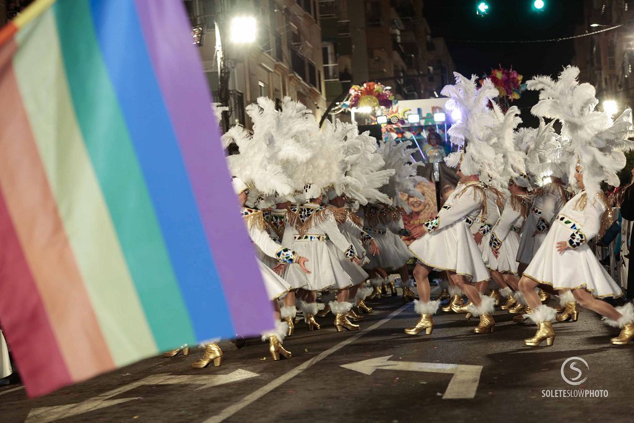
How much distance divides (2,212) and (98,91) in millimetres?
595

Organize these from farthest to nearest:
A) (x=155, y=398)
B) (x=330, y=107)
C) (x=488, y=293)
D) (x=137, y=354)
(x=330, y=107)
(x=488, y=293)
(x=155, y=398)
(x=137, y=354)

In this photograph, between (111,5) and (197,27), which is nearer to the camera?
(111,5)

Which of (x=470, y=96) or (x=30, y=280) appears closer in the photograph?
(x=30, y=280)

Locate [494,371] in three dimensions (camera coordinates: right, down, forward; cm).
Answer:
(153, 138, 777)

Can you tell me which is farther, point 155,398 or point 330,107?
point 330,107

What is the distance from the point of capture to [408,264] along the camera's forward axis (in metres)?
23.6

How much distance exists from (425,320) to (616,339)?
256 centimetres

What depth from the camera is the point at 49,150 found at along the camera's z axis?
3455 mm

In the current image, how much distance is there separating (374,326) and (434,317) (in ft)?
4.33

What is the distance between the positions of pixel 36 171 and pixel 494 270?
10201 millimetres

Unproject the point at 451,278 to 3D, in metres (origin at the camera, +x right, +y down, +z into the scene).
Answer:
(1.70, 0.85, 11.42)

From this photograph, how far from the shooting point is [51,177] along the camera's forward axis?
3.45 metres

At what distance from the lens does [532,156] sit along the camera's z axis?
1295cm

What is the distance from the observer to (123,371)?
9430 millimetres

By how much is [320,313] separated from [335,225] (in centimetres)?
332

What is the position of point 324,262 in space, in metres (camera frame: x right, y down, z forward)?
(0.09, 0.67, 11.80)

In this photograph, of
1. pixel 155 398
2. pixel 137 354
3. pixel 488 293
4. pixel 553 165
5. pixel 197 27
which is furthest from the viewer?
pixel 197 27

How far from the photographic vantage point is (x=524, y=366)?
795 centimetres

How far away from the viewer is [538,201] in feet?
40.9

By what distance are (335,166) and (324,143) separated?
464mm

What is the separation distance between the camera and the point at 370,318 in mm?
13375

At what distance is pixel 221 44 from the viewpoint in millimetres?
20641
